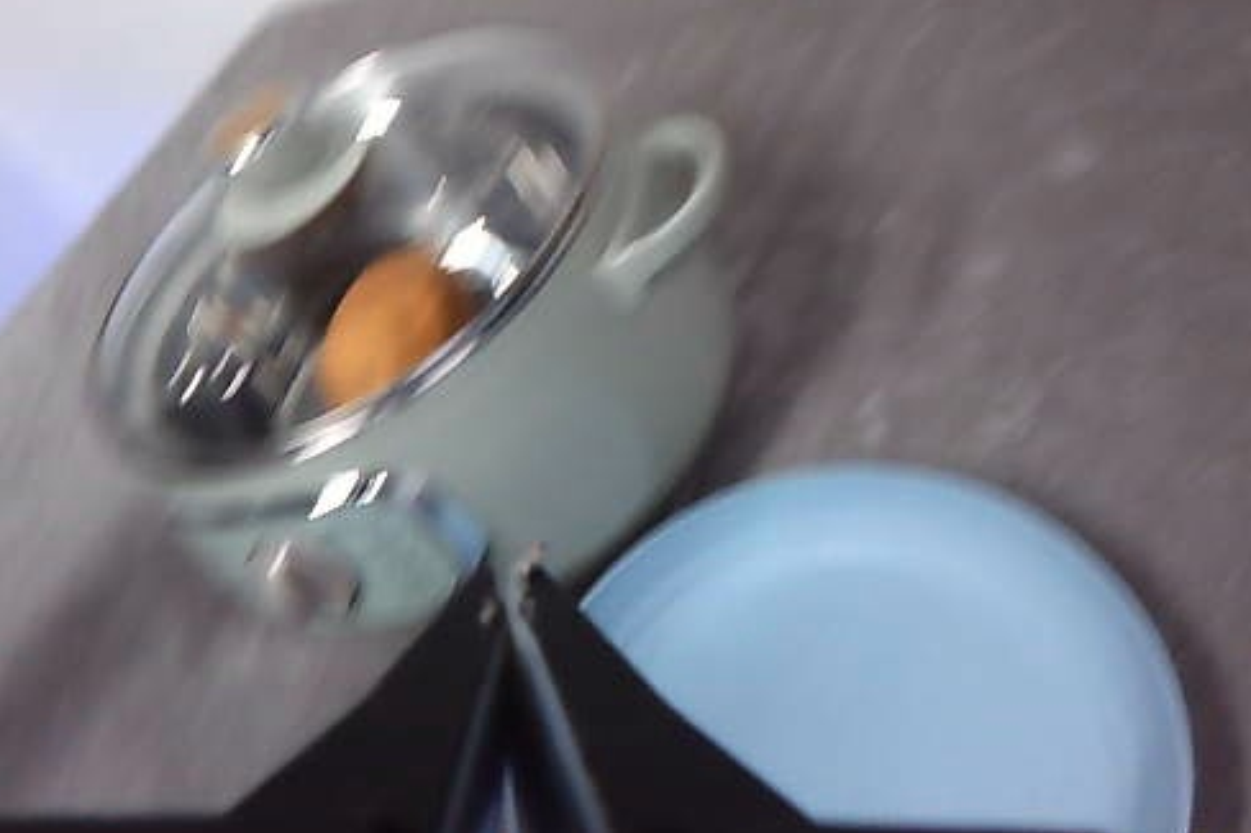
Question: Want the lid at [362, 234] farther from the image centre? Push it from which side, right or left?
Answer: right

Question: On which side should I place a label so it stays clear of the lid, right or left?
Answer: right

